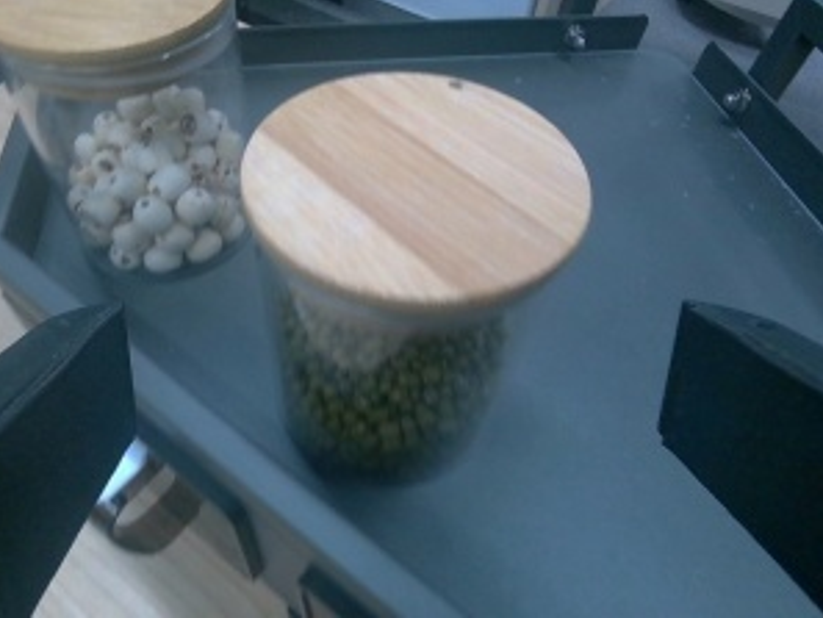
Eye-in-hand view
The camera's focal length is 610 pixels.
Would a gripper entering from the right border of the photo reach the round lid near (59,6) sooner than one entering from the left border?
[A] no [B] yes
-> A
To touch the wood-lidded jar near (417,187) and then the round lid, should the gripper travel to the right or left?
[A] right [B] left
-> B
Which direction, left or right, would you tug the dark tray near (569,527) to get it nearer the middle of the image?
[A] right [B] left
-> B
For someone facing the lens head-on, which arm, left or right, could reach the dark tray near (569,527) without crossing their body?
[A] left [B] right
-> A
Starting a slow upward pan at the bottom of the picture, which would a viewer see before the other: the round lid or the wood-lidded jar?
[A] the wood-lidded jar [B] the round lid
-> A
